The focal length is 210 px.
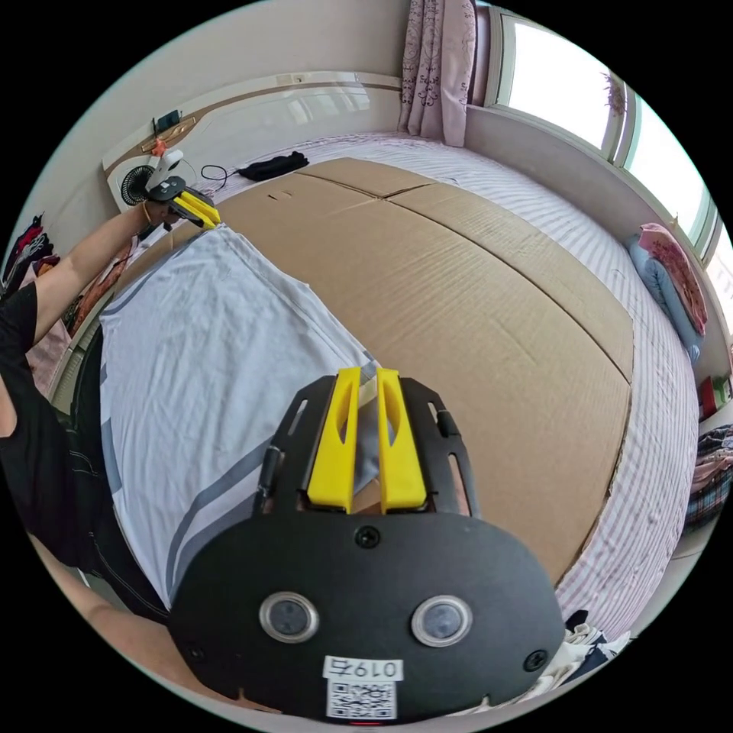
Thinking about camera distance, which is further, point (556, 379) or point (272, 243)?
point (272, 243)

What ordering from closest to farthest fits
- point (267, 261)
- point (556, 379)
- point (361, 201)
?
point (556, 379), point (267, 261), point (361, 201)

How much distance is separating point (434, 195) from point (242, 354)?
0.921 m

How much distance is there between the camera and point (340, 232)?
0.540 m

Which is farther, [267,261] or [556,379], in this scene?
[267,261]

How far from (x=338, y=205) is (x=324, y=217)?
0.346ft

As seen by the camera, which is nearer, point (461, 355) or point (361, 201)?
point (461, 355)

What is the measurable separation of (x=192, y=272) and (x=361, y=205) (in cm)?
60.2

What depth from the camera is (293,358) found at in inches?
13.41

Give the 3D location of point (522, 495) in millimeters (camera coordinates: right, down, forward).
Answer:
(239, 183, 248)

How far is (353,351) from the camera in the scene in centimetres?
35.0

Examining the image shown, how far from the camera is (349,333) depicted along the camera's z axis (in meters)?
0.370

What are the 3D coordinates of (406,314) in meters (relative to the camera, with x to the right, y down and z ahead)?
(0.077, -0.117, 0.396)

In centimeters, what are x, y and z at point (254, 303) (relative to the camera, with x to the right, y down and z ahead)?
(-23.0, -15.0, 39.8)

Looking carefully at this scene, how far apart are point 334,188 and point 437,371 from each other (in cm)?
94.1

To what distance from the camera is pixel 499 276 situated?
0.452 metres

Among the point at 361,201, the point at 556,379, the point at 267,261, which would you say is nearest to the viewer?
the point at 556,379

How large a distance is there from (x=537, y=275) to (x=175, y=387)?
92.0cm

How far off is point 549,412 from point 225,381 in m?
0.572

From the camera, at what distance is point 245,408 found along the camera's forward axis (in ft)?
0.992

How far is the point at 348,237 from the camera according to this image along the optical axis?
526 millimetres

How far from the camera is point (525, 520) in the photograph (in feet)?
0.756

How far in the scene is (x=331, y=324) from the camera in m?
0.374
